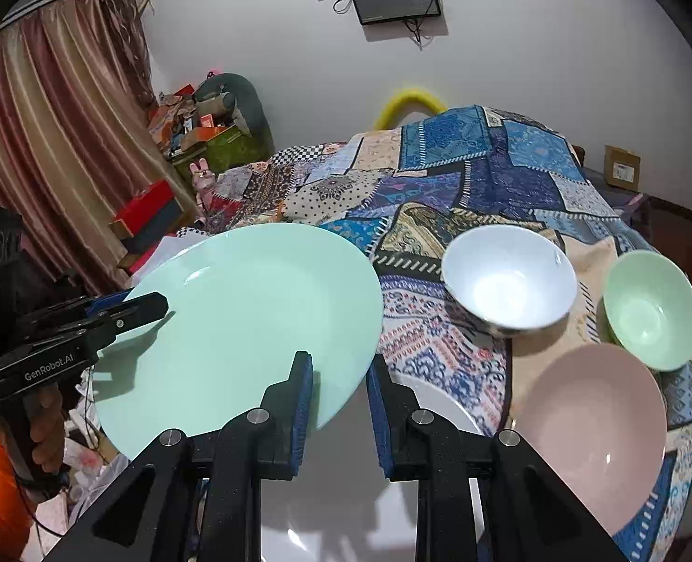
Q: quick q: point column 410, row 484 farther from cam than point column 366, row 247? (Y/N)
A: N.
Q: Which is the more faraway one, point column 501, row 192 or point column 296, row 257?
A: Point column 501, row 192.
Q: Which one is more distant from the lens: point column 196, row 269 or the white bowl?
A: The white bowl.
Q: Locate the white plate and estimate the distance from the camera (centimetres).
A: column 339, row 488, 18.4 cm
